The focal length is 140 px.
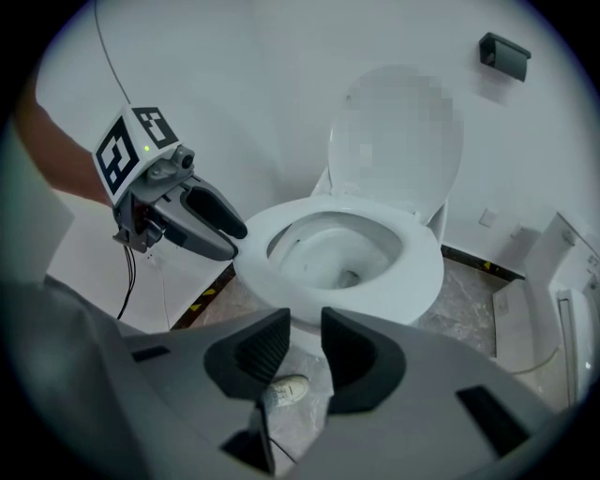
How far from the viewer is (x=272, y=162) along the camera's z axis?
87.4cm

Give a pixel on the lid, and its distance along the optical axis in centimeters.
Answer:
(394,142), 30.1 centimeters

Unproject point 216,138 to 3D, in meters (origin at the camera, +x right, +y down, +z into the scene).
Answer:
(-0.413, -0.477, 0.530)

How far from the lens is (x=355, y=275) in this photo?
0.54 metres

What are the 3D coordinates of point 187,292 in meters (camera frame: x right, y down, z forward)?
(-0.575, 0.271, 0.563)

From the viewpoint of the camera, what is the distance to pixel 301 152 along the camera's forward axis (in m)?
0.80

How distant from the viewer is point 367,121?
12.36 inches

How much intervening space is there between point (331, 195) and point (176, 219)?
470 millimetres

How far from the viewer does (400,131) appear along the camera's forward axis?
0.28 m

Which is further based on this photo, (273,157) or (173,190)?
(273,157)

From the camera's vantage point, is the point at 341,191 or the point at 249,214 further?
the point at 249,214

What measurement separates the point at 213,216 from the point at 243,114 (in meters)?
0.76

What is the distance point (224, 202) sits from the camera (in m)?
0.18

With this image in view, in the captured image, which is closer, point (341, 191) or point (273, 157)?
point (341, 191)

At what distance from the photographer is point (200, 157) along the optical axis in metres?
0.51

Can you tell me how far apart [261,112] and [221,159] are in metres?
0.38

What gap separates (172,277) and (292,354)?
634 mm

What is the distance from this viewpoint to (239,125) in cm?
59.4
